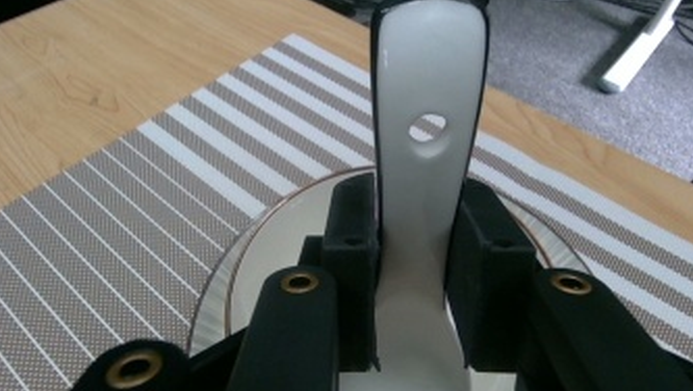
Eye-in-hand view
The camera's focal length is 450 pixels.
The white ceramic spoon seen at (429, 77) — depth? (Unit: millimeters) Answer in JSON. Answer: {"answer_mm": 76}
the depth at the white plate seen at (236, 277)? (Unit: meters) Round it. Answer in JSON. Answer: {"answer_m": 0.16}
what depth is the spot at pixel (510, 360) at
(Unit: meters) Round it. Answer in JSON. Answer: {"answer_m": 0.08}
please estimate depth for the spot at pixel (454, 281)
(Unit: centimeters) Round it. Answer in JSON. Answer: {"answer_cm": 9}
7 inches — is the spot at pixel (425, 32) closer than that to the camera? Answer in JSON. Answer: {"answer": true}
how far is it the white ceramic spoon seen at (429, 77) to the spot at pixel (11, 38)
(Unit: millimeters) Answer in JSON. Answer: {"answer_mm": 420}
